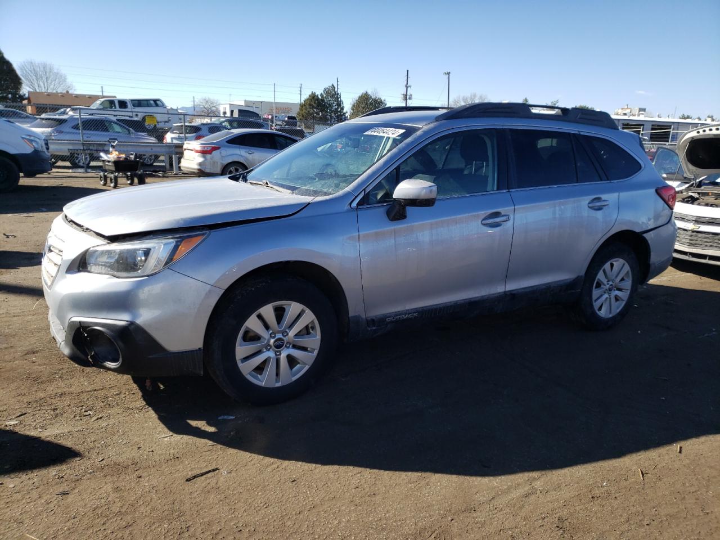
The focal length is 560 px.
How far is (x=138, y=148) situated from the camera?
1800cm

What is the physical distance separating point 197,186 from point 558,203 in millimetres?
2903

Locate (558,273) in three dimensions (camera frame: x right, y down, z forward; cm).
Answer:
(169, 3, 478)

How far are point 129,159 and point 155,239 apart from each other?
13.0 metres

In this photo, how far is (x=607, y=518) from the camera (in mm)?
2742

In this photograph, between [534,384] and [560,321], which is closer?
[534,384]

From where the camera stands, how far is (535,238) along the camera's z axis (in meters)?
4.52

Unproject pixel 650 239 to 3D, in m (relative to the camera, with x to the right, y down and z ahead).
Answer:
(2.70, -0.28, 5.23)

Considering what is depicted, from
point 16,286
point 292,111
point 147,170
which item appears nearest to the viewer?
point 16,286

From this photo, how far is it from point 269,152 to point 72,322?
42.5 ft

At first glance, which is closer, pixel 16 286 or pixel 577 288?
pixel 577 288

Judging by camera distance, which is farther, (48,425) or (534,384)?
(534,384)

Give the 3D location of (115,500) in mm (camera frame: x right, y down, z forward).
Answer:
(-1178, 1108, 2707)

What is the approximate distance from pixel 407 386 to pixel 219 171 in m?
12.3

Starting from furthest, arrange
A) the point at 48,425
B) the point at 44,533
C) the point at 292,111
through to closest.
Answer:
1. the point at 292,111
2. the point at 48,425
3. the point at 44,533

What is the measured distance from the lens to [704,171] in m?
8.17

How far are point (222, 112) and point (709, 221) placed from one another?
4713 cm

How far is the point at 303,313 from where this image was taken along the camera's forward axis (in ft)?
11.6

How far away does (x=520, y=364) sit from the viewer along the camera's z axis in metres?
4.49

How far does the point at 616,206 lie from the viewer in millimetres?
4969

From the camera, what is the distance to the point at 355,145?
438 cm

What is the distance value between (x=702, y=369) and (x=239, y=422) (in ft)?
12.1

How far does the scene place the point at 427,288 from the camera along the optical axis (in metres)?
4.04
